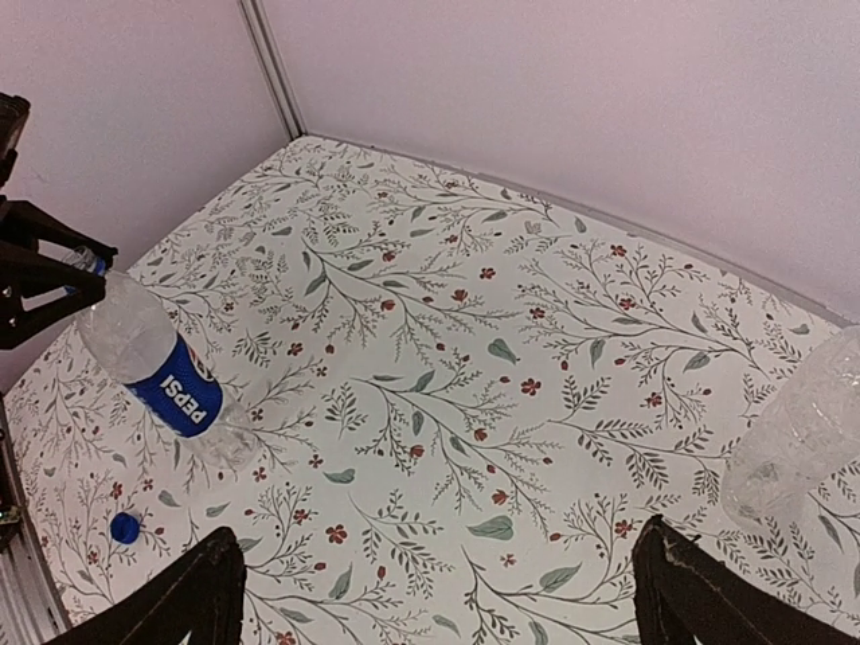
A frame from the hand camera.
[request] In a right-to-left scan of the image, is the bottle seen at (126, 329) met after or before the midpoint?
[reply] after
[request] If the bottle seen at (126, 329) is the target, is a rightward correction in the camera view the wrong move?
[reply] yes
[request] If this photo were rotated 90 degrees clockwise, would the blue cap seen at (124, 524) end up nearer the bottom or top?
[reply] top
